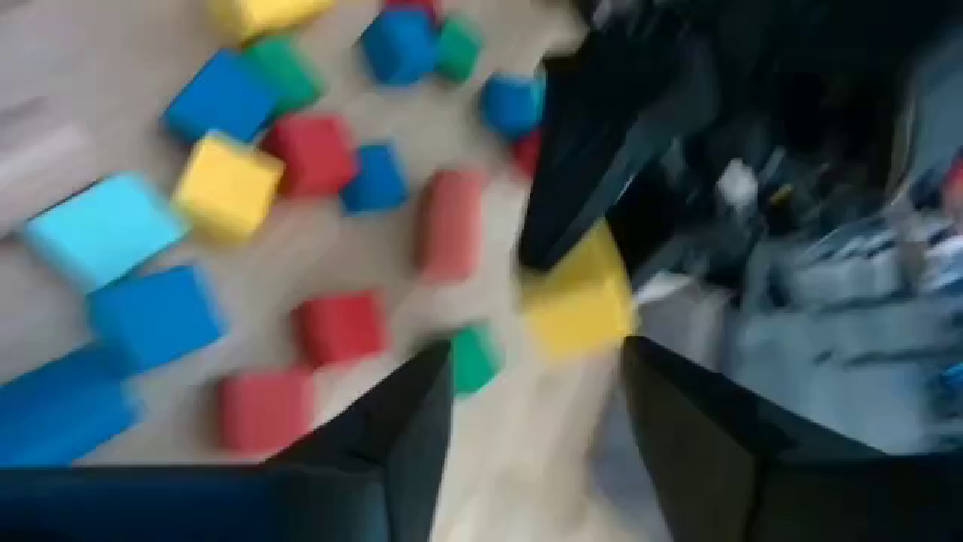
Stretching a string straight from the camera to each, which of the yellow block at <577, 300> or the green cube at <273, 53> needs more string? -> the green cube
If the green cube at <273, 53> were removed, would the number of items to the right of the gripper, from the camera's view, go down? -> no
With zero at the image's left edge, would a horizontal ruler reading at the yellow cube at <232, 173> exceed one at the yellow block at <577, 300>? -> no
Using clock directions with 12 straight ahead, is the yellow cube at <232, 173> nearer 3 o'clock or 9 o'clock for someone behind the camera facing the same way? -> 9 o'clock
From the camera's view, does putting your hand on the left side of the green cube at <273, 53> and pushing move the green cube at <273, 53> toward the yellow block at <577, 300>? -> yes
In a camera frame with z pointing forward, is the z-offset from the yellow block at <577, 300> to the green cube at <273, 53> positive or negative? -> positive
